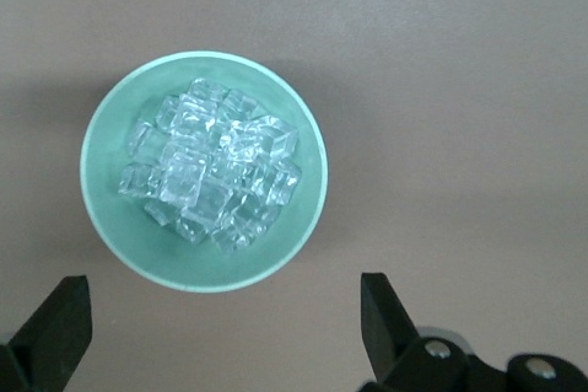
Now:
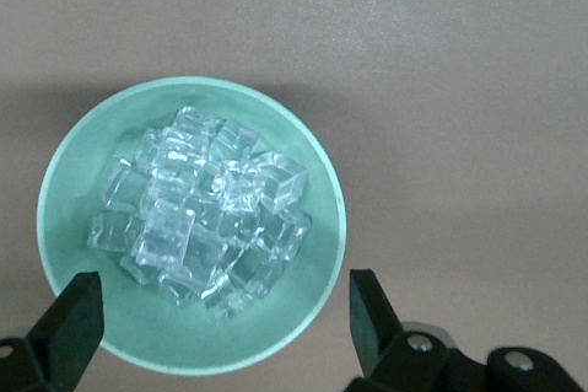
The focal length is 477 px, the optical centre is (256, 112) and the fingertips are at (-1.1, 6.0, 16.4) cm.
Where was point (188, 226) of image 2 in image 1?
[200, 172]
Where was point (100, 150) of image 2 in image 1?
[127, 114]
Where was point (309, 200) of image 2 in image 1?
[300, 156]
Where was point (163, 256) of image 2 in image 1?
[181, 196]
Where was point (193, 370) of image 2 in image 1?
[206, 288]
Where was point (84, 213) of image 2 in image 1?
[115, 165]
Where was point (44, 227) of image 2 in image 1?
[86, 174]
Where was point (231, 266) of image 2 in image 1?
[235, 209]
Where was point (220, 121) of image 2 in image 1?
[226, 90]
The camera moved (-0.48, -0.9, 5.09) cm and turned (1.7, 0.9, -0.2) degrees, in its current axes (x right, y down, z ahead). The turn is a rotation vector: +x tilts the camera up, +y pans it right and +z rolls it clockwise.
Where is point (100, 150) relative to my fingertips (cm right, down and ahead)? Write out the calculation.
In image 1: (127, 114)
Lens distortion: small
With the camera's turn undone = (127, 114) rotated by (-1.7, -0.9, 0.2) degrees = (119, 128)
Shift in y = 128 - 150 = -22 px
Pixels from centre = 128 - 112 = 16 px
Depth = (focal length * move down - pixels from centre * move ahead) / shift = (477 * (-0.9) - 16 * 5.09) / (-22) = (-429.3 - 81.44) / (-22) = -510.74 / (-22) = 23.2 cm
Right of the camera = (x - centre x) * depth / focal length = (100 - 256) * 23.2 / 477 = -7.6 cm
Down from the camera = (y - centre y) * depth / focal length = (150 - 112) * 23.2 / 477 = 1.8 cm
From the fingertips = (right, down, depth) - fingertips = (-7.6, 1.8, 23.2) - (-1.1, 6.0, 16.4) = (-6.5, -4.2, 6.8) cm
Between the fingers? no
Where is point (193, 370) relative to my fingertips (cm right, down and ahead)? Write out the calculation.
In image 1: (206, 288)
Lens distortion: small
With the camera's turn undone = (206, 288) rotated by (-1.7, -0.9, 0.2) degrees = (197, 304)
Shift in y = 304 - 370 = -66 px
Pixels from centre = 304 - 112 = 192 px
Depth = (focal length * move down - pixels from centre * move ahead) / shift = (477 * (-0.9) - 192 * 5.09) / (-66) = (-429.3 - 977.28) / (-66) = -1406.58 / (-66) = 21.3 cm
Right of the camera = (x - centre x) * depth / focal length = (193 - 256) * 21.3 / 477 = -2.8 cm
Down from the camera = (y - centre y) * depth / focal length = (370 - 112) * 21.3 / 477 = 11.5 cm
From the fingertips = (right, down, depth) - fingertips = (-2.8, 11.5, 21.3) - (-1.1, 6.0, 16.4) = (-1.7, 5.5, 4.9) cm
Between the fingers? no
